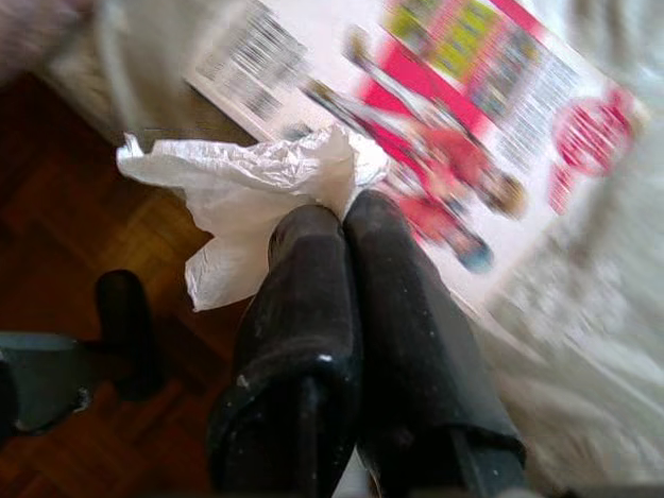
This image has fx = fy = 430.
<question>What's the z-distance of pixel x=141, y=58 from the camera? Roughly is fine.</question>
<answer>The depth is 0.25m.</answer>
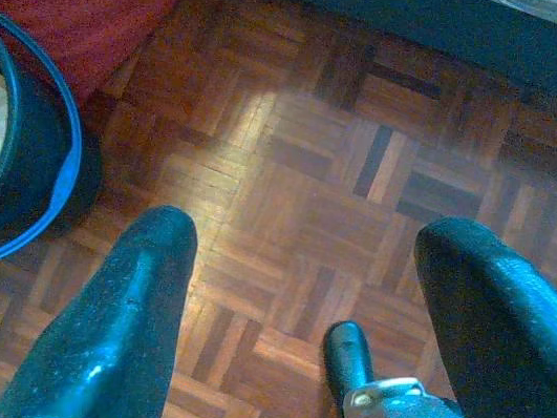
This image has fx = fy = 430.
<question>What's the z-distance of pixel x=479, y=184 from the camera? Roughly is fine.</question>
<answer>The depth is 0.69m.</answer>
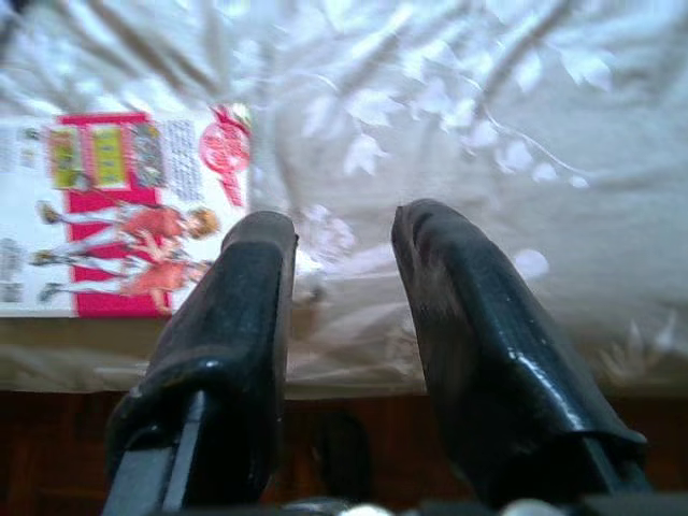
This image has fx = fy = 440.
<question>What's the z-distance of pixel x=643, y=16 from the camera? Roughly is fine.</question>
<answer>The depth is 0.32m.</answer>
